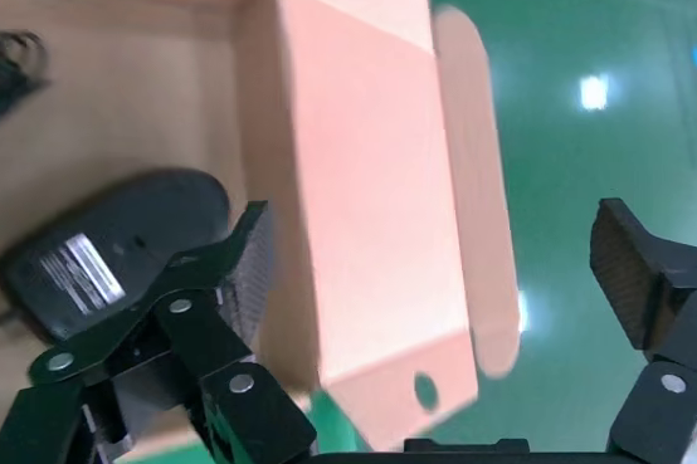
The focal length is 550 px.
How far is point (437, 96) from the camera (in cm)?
43.1
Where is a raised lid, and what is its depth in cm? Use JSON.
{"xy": [369, 166], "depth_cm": 35.3}
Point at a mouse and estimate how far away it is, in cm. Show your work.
Position in the image: (110, 253)
Opposite edges: (21, 306), (221, 186)
Apparent size = √((221 − 21)² + (306 − 186)²) = 233 px
True size ≈ 9.9 cm
Distance from the camera = focal length × true size ÷ apparent size = 550 × 9.9 ÷ 233 = 23.4 cm
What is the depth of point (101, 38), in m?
0.29
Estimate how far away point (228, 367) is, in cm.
9.0
